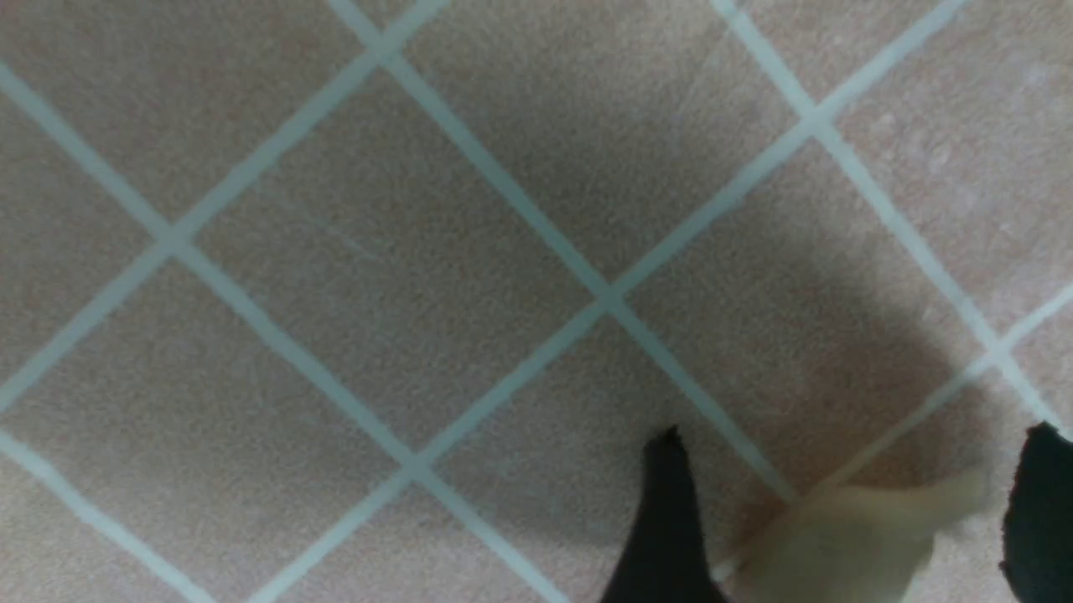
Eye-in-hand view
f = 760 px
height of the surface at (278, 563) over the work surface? It's 0.0 cm up.
